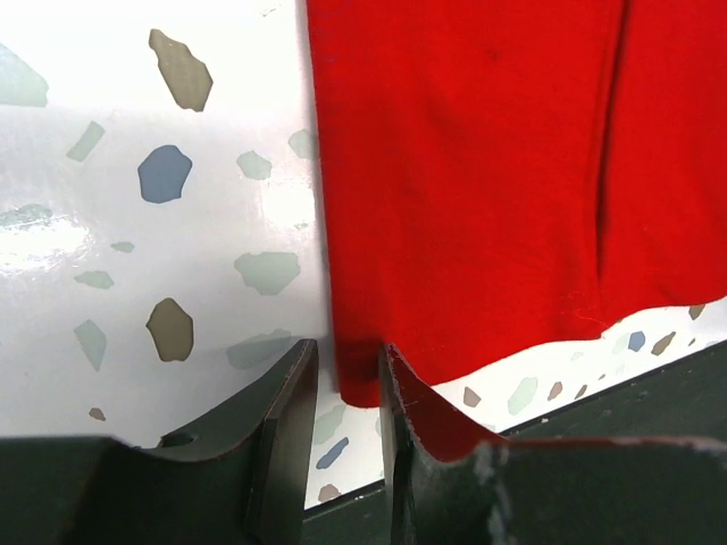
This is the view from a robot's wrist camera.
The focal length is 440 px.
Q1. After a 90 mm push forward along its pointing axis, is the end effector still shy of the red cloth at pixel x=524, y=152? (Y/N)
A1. N

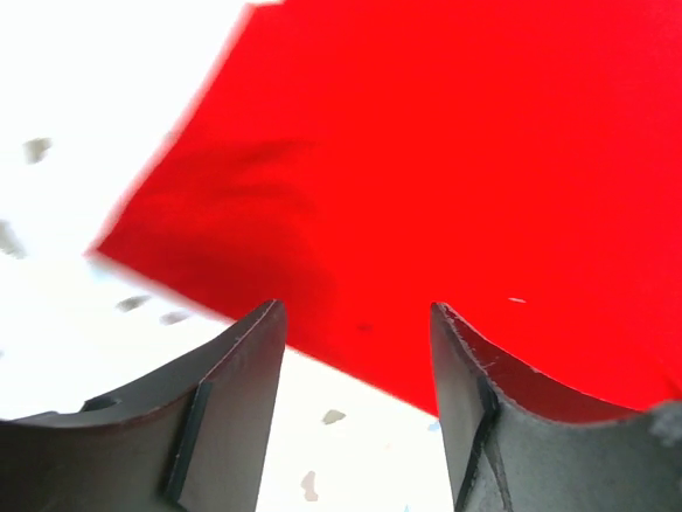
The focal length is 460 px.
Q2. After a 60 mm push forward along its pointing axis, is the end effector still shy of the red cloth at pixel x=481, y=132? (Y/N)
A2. Y

